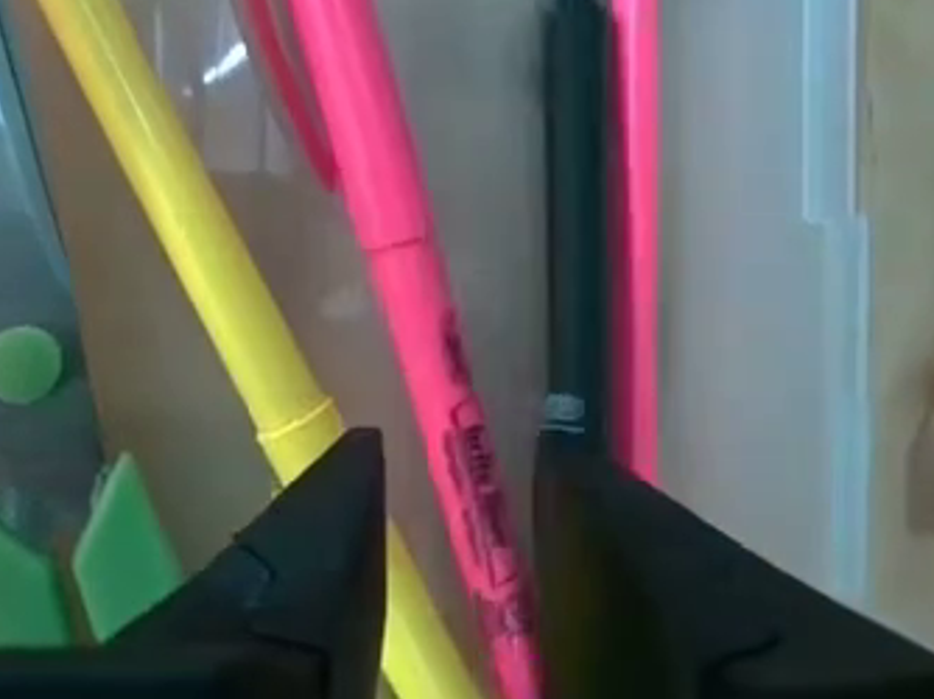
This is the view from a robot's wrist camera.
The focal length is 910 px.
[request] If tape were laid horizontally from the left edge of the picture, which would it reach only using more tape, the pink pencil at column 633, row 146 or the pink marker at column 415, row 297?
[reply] The pink pencil.
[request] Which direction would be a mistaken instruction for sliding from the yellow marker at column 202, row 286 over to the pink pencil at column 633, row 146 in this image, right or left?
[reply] Left.
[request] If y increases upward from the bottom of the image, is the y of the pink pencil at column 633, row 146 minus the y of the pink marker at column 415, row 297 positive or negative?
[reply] Positive.
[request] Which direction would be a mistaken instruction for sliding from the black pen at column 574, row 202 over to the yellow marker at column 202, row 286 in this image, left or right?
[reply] Right.
